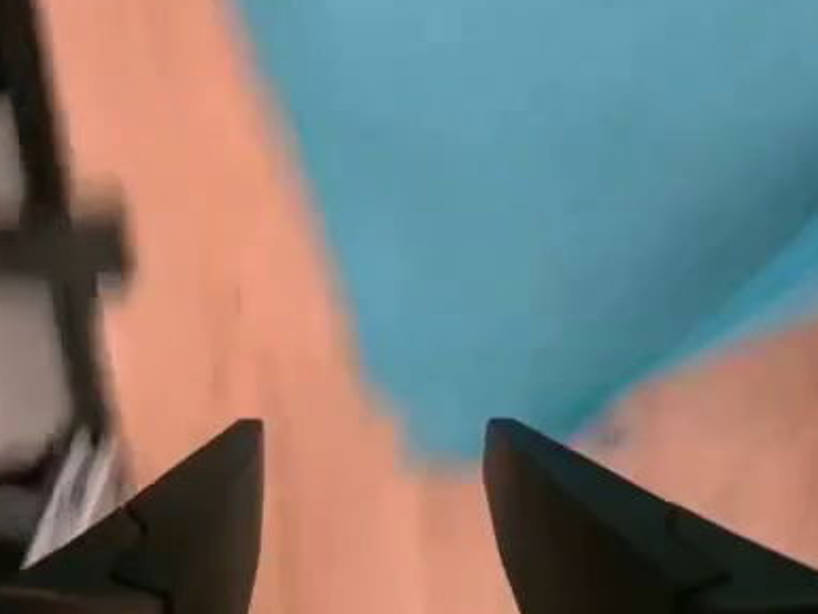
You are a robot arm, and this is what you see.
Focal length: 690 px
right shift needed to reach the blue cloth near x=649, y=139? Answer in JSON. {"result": true}
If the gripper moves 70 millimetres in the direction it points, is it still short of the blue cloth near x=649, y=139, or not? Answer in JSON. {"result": false}
